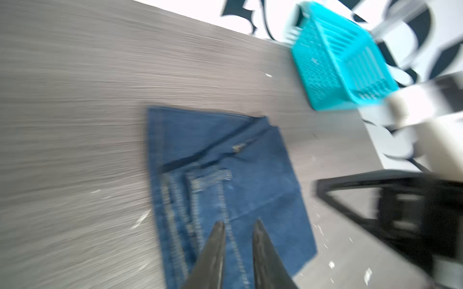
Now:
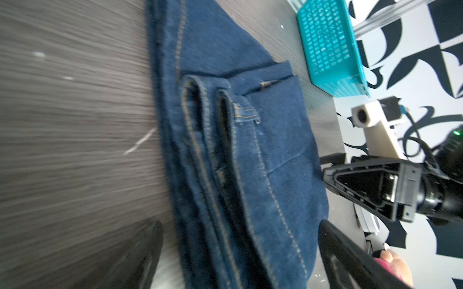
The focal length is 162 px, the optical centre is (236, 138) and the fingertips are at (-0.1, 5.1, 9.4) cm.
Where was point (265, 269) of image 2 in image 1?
out of view
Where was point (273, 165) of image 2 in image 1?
[237, 213]
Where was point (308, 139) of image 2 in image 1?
[288, 183]
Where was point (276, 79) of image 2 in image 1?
[251, 138]
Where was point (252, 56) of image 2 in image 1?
[226, 128]
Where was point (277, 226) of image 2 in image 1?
[229, 262]
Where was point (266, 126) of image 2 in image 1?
[235, 182]
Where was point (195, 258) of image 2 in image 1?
out of view
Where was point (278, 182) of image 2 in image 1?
[242, 227]
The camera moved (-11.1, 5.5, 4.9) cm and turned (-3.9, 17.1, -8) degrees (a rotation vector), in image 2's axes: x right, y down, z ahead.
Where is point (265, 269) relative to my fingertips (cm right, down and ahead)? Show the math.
In image 1: out of view, so can't triangulate
Depth by eye: about 10.8 cm
Right of the camera: about 1.9 cm
Down from the camera: about 8.2 cm
From the fingertips = (right, down, depth) - fingertips = (1.9, 8.2, 10.8) - (-0.1, 5.1, 9.4) = (2.0, 3.1, 1.4) cm
Between the fingers? no
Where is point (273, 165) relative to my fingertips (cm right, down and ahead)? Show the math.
In image 1: (237, 213)
Lens distortion: small
With the camera's turn undone = (237, 213) rotated by (3.9, -17.1, 8) degrees = (178, 199)
Shift in x = 178 - 273 = -95 px
Pixels from centre = 178 - 236 = -58 px
Depth = (focal length * move right - pixels from centre * move ahead) / shift = (162 * (-11.1) - (-58) * 4.9) / (-95) = (-1798.2 - (-284.2)) / (-95) = -1514 / (-95) = 15.9 cm
Right of the camera: about 3.6 cm
Down from the camera: about 2.5 cm
From the fingertips = (right, down, depth) - fingertips = (3.6, 2.5, 15.9) - (-0.1, 5.1, 9.4) = (3.7, -2.6, 6.5) cm
Between the fingers? no
